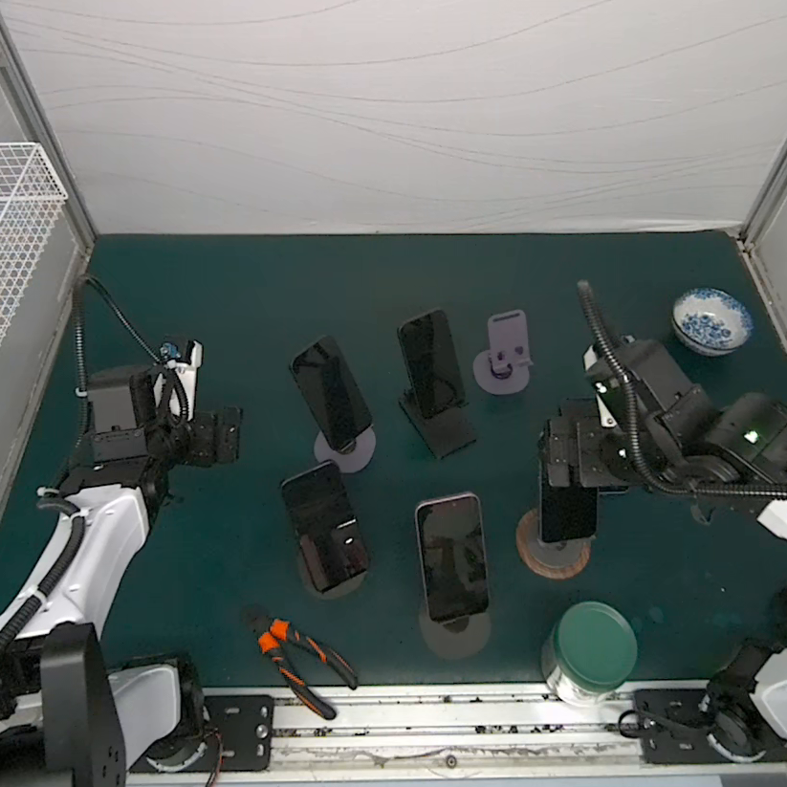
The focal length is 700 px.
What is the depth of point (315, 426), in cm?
89.6
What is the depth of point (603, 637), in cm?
71.8
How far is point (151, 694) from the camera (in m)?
0.602
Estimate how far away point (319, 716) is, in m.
0.756
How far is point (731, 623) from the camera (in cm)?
83.2
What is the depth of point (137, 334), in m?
0.769
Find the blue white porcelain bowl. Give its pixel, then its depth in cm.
(707, 321), 111.0 cm
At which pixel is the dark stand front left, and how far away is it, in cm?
(338, 589), 80.4 cm
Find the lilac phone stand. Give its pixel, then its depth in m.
(504, 368), 1.007 m
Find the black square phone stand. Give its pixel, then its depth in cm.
(445, 426), 99.3 cm
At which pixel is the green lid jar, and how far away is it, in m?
(591, 644), 0.714 m
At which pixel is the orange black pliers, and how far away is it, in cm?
(275, 635), 81.0 cm
